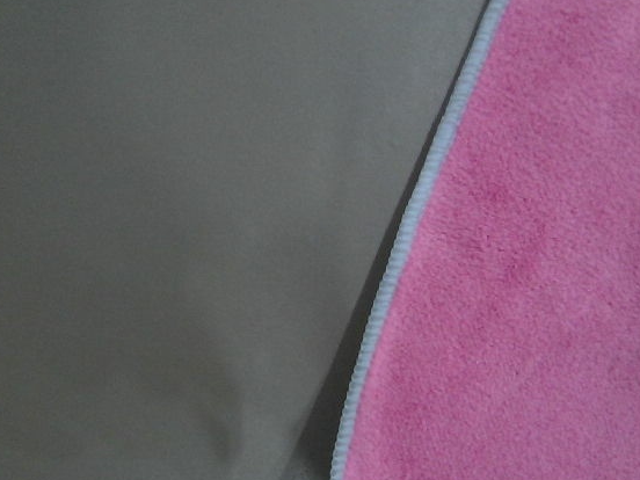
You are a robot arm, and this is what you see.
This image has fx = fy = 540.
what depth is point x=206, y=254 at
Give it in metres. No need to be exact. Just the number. 0.18
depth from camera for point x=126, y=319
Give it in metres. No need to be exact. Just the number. 0.17
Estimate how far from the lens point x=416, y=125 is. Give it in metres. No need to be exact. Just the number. 0.20
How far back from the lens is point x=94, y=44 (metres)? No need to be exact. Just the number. 0.17
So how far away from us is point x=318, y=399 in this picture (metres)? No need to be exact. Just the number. 0.19
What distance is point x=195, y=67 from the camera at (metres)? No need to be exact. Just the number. 0.18
